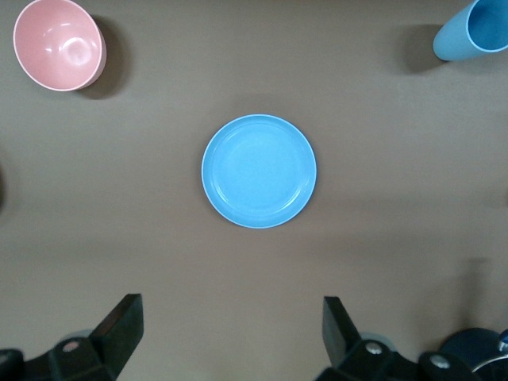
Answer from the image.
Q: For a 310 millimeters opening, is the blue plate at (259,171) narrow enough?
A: yes
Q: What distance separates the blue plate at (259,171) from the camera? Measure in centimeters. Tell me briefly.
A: Relative to the camera, the blue plate at (259,171) sits at a depth of 54.9 centimeters.
